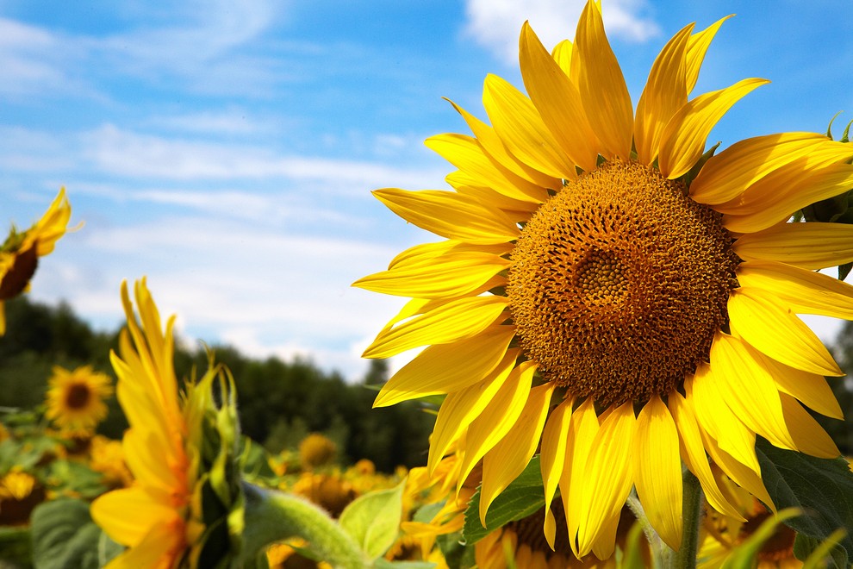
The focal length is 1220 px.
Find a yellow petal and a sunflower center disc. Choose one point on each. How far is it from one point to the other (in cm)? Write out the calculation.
Yellow petal: pixel (577, 463), depth ~ 66.2 cm
Sunflower center disc: pixel (620, 284), depth ~ 68.1 cm
Gap in the image plane ~ 10.1 cm
Depth gap = 68.1 - 66.2 = 1.9 cm
Distance = sqrt(gap in the image plane**2 + depth gap**2) = sqrt(10.1**2 + 1.9**2) = 10.3 cm
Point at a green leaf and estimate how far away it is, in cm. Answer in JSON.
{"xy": [507, 503], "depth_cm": 70.2}
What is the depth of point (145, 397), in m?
0.537
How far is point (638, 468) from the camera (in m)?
0.647
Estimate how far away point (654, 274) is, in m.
0.673
